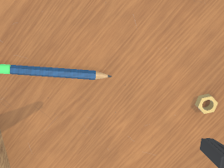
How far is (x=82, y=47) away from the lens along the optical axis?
12.08 inches

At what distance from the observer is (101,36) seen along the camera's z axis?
0.31m

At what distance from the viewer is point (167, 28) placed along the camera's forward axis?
0.31 m

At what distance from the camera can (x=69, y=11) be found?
0.973 ft

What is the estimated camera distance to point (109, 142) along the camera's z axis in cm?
33.6

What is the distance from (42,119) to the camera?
0.32 meters

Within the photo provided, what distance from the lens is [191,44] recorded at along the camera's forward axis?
319 mm

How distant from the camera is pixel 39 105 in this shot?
0.32 m
